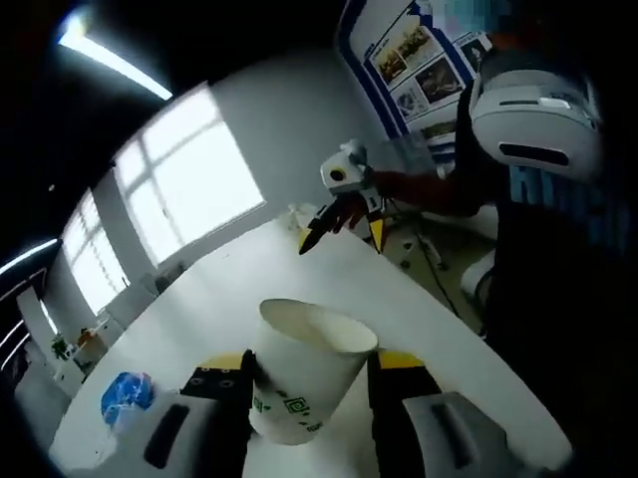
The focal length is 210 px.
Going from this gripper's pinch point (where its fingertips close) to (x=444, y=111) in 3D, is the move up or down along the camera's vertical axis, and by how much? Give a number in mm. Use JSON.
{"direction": "up", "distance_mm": 1071}

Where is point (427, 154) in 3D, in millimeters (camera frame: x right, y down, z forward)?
(849, -745, 1306)

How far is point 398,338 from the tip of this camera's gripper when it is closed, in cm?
11.8

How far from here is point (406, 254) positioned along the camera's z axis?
1.696 m

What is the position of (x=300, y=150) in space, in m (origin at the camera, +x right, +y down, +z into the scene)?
(-0.151, -1.078, 2.035)

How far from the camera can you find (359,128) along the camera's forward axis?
1.993 metres

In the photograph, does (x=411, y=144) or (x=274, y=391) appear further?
(x=411, y=144)

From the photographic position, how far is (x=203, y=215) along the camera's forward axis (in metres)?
2.166

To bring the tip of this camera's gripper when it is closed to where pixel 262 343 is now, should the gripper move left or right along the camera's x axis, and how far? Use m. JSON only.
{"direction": "left", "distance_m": 0.025}

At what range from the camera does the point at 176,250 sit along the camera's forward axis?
7.369ft

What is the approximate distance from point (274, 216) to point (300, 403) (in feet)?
7.358

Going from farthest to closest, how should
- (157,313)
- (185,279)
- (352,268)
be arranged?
(185,279) > (157,313) > (352,268)

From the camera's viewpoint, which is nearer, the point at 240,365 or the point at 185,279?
the point at 240,365

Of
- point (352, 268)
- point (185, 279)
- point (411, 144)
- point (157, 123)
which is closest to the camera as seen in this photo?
point (352, 268)

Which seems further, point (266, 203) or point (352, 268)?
point (266, 203)

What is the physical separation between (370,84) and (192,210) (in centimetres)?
243.1

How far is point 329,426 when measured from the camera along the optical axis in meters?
0.133

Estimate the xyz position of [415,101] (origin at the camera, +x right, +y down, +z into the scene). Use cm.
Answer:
(82.6, -125.3, 125.1)

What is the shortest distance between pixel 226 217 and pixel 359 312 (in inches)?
88.79

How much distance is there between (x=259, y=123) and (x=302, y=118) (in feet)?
1.521

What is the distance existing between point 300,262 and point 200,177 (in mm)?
2151

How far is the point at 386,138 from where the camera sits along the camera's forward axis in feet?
6.700

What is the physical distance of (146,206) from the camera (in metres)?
2.016

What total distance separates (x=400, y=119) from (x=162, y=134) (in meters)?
2.691

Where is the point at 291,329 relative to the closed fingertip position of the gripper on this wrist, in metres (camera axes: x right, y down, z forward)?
(-0.013, 0.001, 0.012)

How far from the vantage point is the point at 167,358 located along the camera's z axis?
334mm

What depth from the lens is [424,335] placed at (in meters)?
0.179
